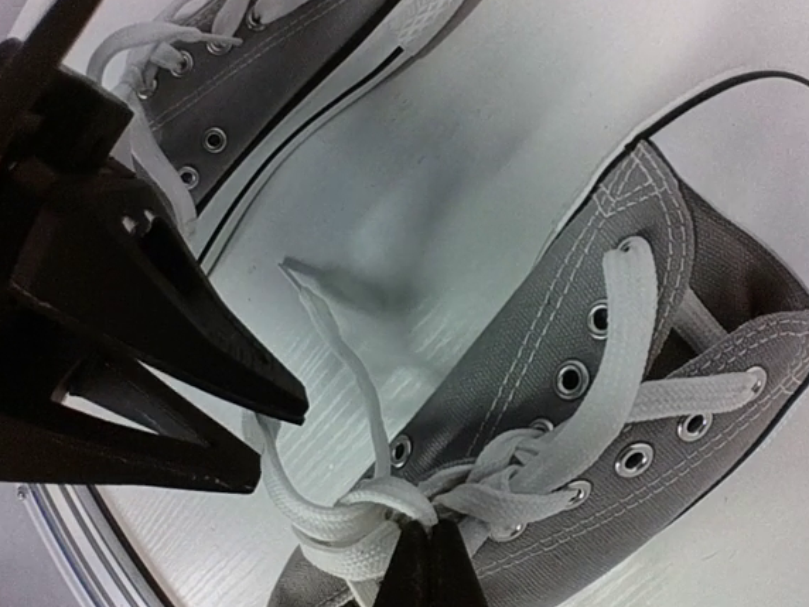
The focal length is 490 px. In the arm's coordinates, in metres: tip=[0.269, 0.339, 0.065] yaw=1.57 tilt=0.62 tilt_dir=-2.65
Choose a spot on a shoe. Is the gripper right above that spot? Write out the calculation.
Shoe: pixel (231, 81)
Spot straight below the gripper: (504, 456)
Error right in the picture ~ -0.081 m
Error up in the picture ~ 0.127 m
Picture right, in the arm's axes = (cos(yaw), sin(yaw)) = (cos(1.57), sin(1.57)) = (0.001, 1.000)
Picture up, in the arm's axes = (-sin(yaw), cos(yaw)) = (-1.000, 0.001)
Move = error right * picture right + error up * picture up = -0.081 * (0.001, 1.000) + 0.127 * (-1.000, 0.001) = (-0.127, -0.081) m
Target = tip + move = (0.269, 0.339) + (-0.127, -0.081) = (0.142, 0.258) m
Length of the move = sqrt((-0.127)**2 + (-0.081)**2) = 0.151 m
Lined up (within 0.02 m)? 0.151 >= 0.02, so no
